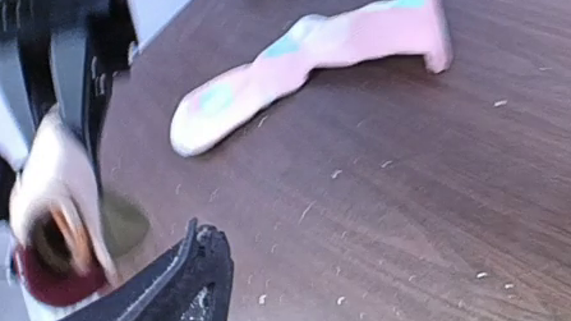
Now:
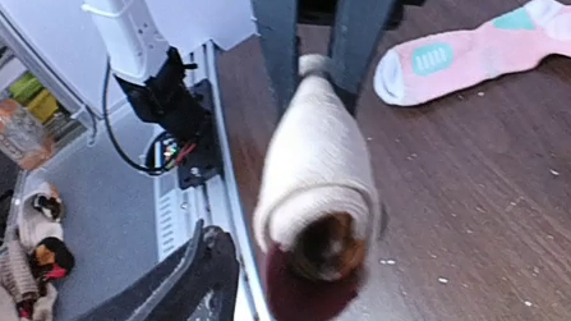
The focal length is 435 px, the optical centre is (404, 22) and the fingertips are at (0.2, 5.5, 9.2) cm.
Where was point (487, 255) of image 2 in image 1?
[292, 266]
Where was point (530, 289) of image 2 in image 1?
[338, 288]
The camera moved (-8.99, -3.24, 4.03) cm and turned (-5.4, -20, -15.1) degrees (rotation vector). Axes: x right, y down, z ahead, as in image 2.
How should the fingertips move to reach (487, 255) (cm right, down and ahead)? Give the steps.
Same point in image 1: (292, 266)
Lens distortion: too large to triangulate
Estimated depth: about 31.2 cm
Right of the camera: about 6.7 cm
Down from the camera: about 18.8 cm
Offset = (right, down, depth) - fingertips = (6.7, 18.8, 31.2) - (0.2, 5.5, 9.2) = (6.5, 13.3, 22.0) cm
Would closing now pinch that exact spot? no
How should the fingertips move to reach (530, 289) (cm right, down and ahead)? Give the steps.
Same point in image 1: (338, 288)
Lens distortion: too large to triangulate
Estimated depth: about 27.8 cm
Right of the camera: about 9.6 cm
Down from the camera: about 20.3 cm
Offset = (right, down, depth) - fingertips = (9.6, 20.3, 27.8) - (0.2, 5.5, 9.2) = (9.4, 14.8, 18.6) cm
Would closing now pinch that exact spot? no
